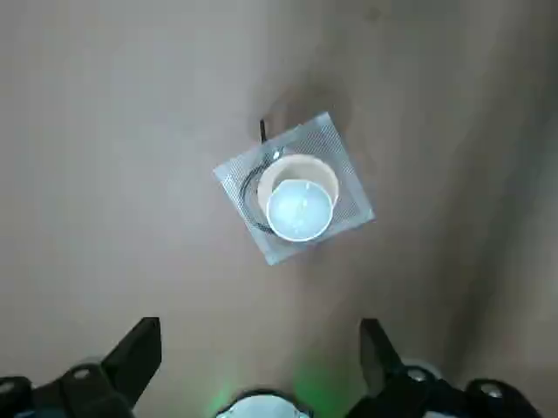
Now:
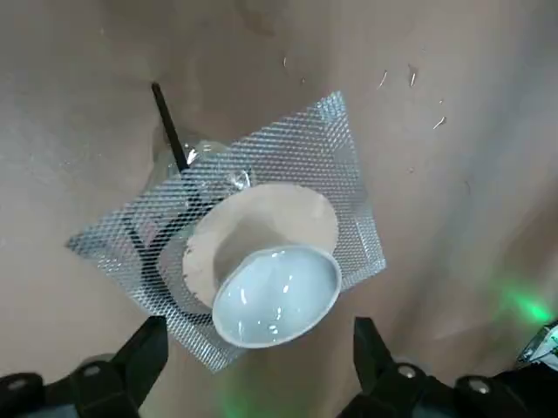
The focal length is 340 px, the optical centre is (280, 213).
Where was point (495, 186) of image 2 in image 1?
[536, 209]
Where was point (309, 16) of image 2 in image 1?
[348, 83]
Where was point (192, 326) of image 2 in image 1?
[260, 231]
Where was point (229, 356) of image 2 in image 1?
[278, 257]
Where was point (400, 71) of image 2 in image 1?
[417, 113]
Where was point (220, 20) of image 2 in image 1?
[297, 88]
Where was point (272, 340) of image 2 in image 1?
[294, 237]
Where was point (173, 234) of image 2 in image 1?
[254, 175]
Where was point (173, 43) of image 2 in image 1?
[272, 100]
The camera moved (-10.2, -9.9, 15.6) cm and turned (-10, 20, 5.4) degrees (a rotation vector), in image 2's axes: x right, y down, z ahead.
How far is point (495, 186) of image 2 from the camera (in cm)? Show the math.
Match in image 1: (536, 209)
Lens distortion: small
Corrected for the turn = (536, 209) rotated by (10, -20, -5.4) degrees = (383, 139)
Parallax in x = 383 - 495 = -112 px
Pixels from centre = 383 - 280 = 103 px
Depth = (focal length × move right - pixels from centre × move ahead) / parallax = (340 × (-10.2) - 103 × 15.6) / (-112) = (-3468 - 1606.8) / (-112) = -5074.8 / (-112) = 45.3 cm
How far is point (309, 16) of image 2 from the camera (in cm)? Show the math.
Match in image 1: (348, 83)
Lens distortion: small
Corrected for the turn = (348, 83) rotated by (10, -20, -5.4) degrees = (212, 9)
Parallax in x = 212 - 309 = -97 px
Pixels from centre = 212 - 280 = -68 px
Depth = (focal length × move right - pixels from centre × move ahead) / parallax = (340 × (-10.2) - (-68) × 15.6) / (-97) = (-3468 - (-1060.8)) / (-97) = -2407.2 / (-97) = 24.8 cm
